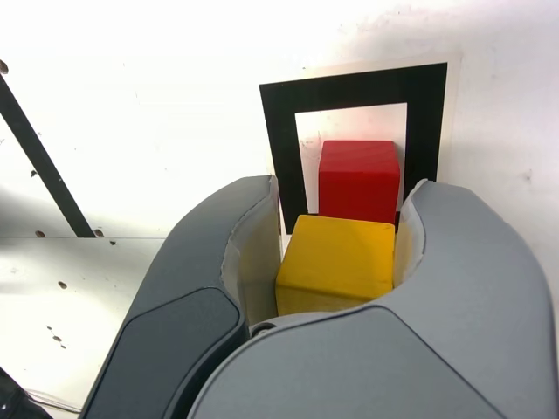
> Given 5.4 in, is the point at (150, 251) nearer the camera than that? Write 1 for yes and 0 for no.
0
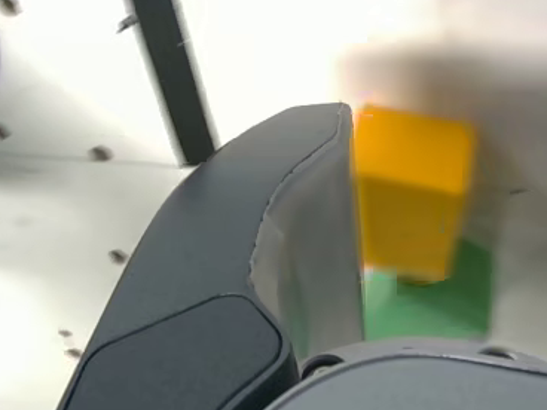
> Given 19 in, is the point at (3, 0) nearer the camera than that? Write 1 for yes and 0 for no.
1
